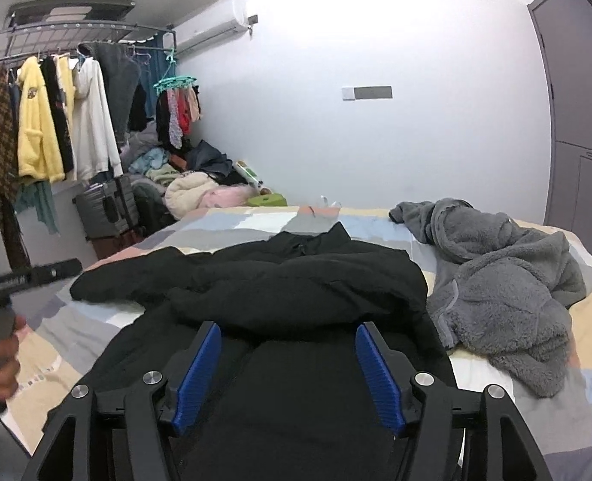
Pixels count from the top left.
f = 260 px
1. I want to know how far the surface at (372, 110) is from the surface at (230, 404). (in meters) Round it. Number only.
1.75
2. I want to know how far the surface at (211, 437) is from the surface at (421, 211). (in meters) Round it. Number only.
0.72
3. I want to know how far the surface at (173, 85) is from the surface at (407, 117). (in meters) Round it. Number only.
1.62
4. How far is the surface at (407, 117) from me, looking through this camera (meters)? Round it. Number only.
1.46
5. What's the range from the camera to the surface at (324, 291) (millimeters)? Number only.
359
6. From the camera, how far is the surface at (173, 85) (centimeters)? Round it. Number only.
151
